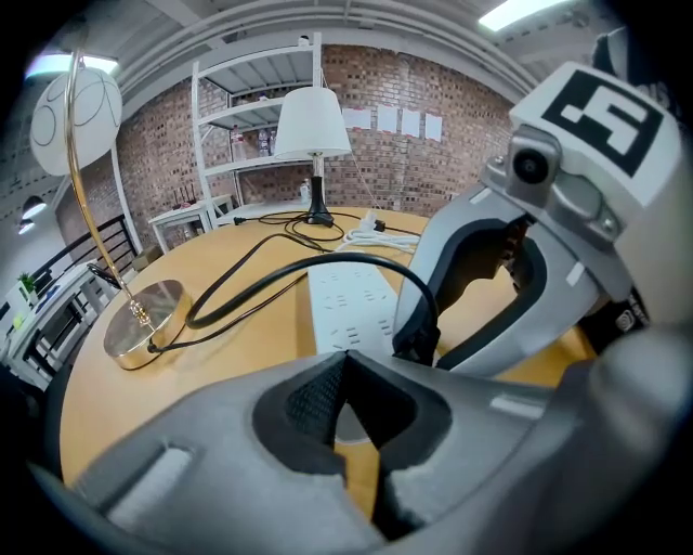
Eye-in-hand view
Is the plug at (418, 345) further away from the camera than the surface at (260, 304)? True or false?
False.

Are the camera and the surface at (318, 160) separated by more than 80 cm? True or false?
False.

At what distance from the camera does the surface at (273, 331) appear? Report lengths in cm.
16.5 cm.

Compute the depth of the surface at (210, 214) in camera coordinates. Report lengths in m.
1.108 m.

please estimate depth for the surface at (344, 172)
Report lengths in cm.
165.2 cm.

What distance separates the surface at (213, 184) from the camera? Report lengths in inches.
59.3 in.

